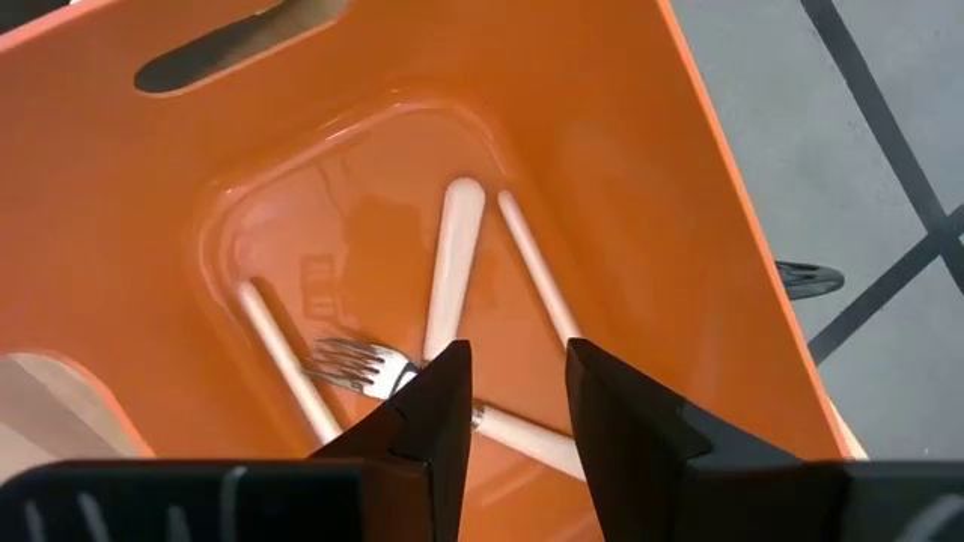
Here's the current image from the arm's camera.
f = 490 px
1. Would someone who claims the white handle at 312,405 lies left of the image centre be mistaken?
no
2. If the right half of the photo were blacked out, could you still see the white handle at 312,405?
yes
